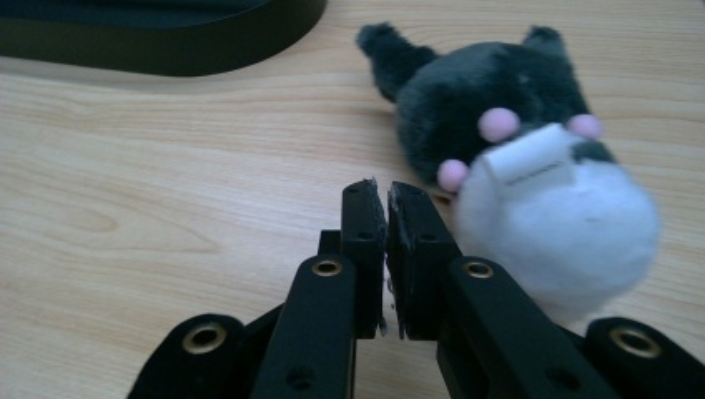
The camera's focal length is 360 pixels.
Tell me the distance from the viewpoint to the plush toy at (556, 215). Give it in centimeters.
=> approximately 8.5 centimeters
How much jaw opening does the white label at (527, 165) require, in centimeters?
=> approximately 1.3 centimeters
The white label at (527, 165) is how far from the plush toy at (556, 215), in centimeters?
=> approximately 1.4 centimeters
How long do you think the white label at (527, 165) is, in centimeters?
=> approximately 1.9 centimeters
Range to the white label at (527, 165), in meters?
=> approximately 0.083 meters
